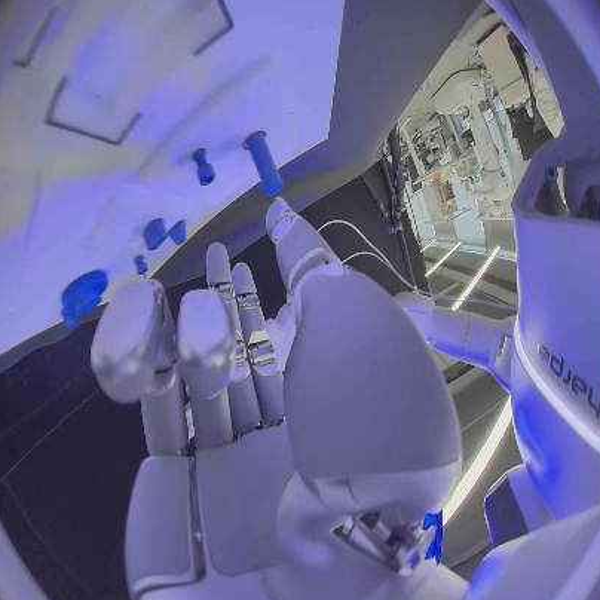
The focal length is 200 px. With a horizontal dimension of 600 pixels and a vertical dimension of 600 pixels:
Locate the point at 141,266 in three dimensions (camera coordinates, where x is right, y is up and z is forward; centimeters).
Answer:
(-18.2, 3.2, 18.8)

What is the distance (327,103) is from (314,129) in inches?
1.63

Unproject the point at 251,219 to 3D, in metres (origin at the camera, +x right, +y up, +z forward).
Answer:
(-0.106, 0.143, 0.420)

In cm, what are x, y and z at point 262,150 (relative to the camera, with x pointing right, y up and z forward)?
(-3.0, 9.7, 14.4)

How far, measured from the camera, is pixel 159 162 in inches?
4.23

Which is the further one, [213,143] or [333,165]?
[333,165]

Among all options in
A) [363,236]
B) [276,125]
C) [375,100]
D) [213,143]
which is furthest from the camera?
[363,236]

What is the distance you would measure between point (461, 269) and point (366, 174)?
4.268 m

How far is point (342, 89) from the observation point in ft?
0.493

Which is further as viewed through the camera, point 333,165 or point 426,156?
point 426,156

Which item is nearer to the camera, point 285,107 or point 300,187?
point 285,107

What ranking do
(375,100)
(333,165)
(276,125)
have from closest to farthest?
1. (276,125)
2. (375,100)
3. (333,165)

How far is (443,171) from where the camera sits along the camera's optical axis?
2.414 m

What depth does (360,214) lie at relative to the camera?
665 mm

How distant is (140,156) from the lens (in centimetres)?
9.1

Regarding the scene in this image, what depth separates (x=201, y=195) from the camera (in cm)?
18.7

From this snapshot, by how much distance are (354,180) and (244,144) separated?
0.596 m

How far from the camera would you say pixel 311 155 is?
268mm

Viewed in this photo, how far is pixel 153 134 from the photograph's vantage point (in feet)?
0.276

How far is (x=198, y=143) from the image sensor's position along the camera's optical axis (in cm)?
11.6

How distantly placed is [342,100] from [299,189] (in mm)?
251

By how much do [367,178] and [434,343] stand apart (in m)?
0.498

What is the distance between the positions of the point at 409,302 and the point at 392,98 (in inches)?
13.16
